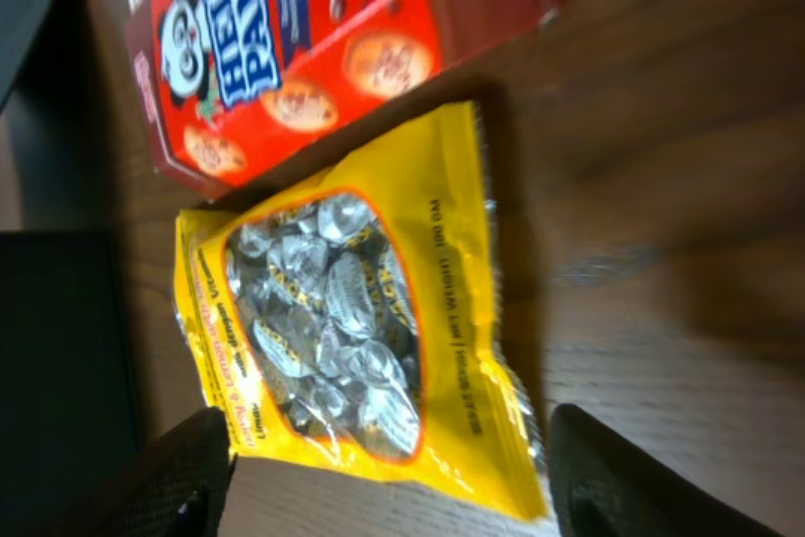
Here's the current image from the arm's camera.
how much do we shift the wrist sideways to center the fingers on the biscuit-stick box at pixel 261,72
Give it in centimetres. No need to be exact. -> left: 3
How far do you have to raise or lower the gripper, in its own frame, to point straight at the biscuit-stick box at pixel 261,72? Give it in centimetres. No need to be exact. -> up: 6
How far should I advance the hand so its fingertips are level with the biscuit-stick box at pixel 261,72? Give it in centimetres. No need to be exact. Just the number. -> 7
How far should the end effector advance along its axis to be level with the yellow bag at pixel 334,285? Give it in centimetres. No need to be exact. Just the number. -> 6
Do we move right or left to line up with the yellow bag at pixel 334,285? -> left
